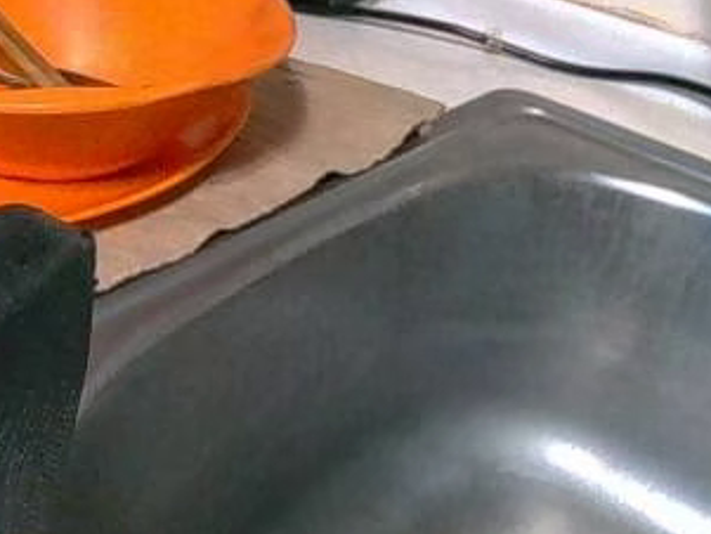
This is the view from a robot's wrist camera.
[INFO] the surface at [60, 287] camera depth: 89 millimetres
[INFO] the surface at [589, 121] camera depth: 490 millimetres
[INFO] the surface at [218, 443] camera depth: 364 millimetres
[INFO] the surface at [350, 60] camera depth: 536 millimetres
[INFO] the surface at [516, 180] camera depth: 449 millimetres
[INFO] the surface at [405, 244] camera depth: 423 millimetres
